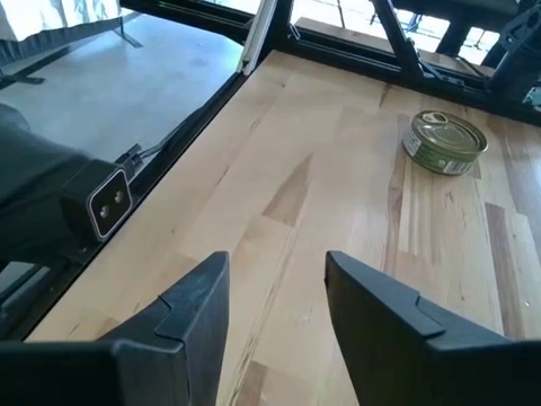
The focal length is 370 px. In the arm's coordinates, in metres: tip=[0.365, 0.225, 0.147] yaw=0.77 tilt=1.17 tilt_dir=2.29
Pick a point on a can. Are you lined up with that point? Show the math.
Can: pixel (445, 142)
Going straight down, the gripper lands: below the picture
Offset right in the picture ≈ 0.222 m
Offset up in the picture ≈ 0.272 m
Picture right, in the arm's axes = (cos(yaw), sin(yaw)) = (cos(0.77), sin(0.77)) = (0.718, 0.696)
Picture up, in the arm's axes = (-sin(yaw), cos(yaw)) = (-0.696, 0.718)
Move = offset right × picture right + offset up × picture up = 0.222 × (0.718, 0.696) + 0.272 × (-0.696, 0.718) = (-0.030, 0.350) m
Target = tip + move = (0.365, 0.225) + (-0.030, 0.350) = (0.335, 0.575) m
Distance to move = √((-0.030)² + 0.350²) = 0.351 m
Lined up (within 0.02 m)? 0.351 ≥ 0.02, so no
